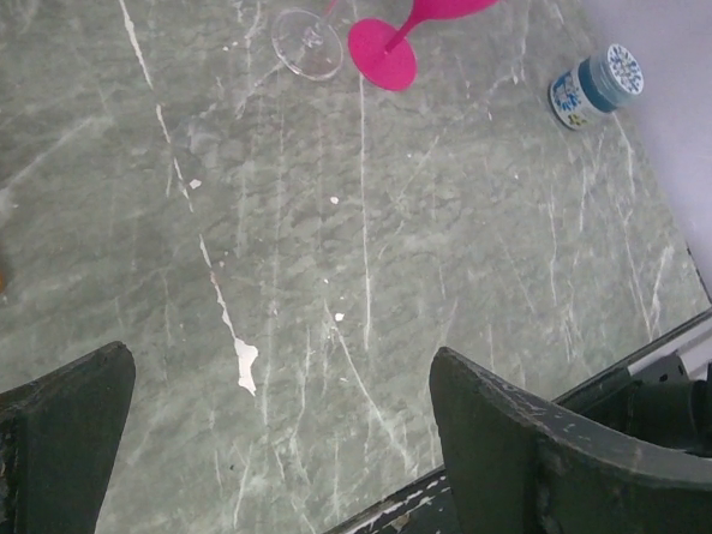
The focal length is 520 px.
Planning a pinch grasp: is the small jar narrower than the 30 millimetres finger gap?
Nope.
